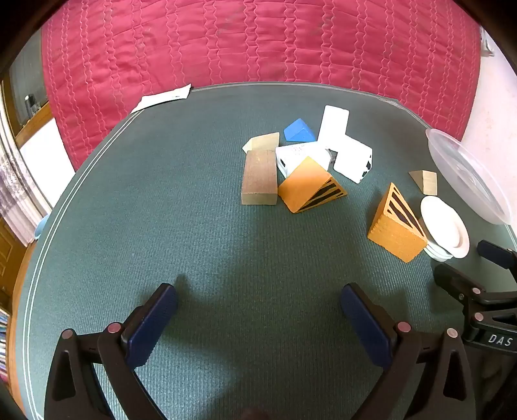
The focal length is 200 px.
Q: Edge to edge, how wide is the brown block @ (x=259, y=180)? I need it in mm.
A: 26
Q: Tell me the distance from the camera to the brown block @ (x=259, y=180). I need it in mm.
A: 151
